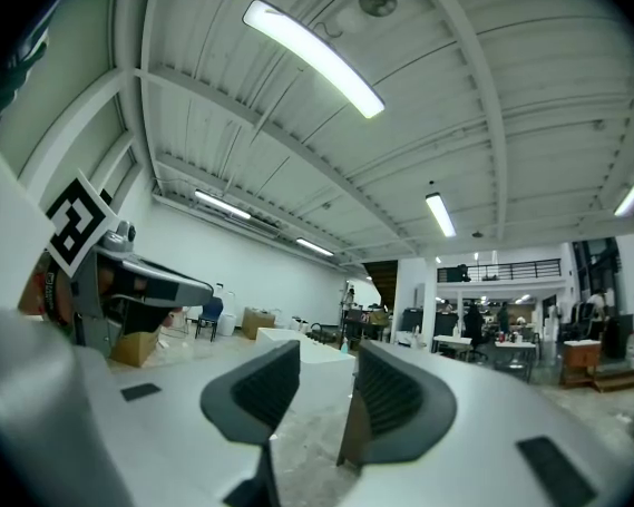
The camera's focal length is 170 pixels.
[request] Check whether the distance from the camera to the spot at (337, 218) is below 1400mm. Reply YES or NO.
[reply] NO
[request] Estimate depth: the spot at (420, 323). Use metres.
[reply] I'd say 3.33m.
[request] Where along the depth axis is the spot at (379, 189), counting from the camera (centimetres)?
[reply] Close to 236cm.
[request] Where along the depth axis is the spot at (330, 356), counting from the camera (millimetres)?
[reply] It's about 1801mm away.
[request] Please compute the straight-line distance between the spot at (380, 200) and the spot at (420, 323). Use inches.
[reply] About 117in apart.
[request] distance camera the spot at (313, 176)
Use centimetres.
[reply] Approximately 241cm.
